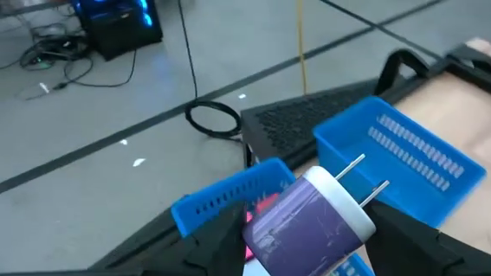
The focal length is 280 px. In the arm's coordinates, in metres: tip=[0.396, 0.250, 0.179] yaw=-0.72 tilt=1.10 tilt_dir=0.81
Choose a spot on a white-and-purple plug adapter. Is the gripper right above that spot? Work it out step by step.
White-and-purple plug adapter: at (308, 233)
Where the gripper would land: (302, 207)
Gap right in the picture ~ -0.002 m
Gap up in the picture ~ -0.020 m
Picture right, in the arm's axes = (cos(yaw), sin(yaw)) = (cos(-0.72), sin(-0.72)) = (0.752, -0.659)
Picture up, in the arm's axes = (-sin(yaw), cos(yaw)) = (0.659, 0.752)
Move = gap right * picture right + gap up * picture up = -0.002 * (0.752, -0.659) + (-0.020) * (0.659, 0.752) = (-0.015, -0.014) m
New position = tip + move = (0.396, 0.250) + (-0.015, -0.014) = (0.381, 0.236) m
Length of the move = sqrt((-0.015)**2 + (-0.014)**2) = 0.021 m
Lined up (within 0.02 m)? 0.021 >= 0.02, so no
